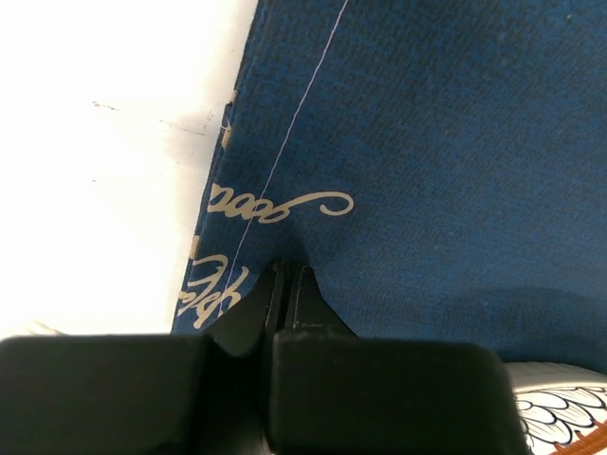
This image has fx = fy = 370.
the blue fabric located at <427, 142> to the surface at <595, 298> dist: 13 cm
the surface at <266, 55> depth from viewpoint: 9 cm
3D dist the surface at <377, 210> to the surface at <206, 25>: 8 cm
measured depth of the surface at <206, 367>: 4 cm
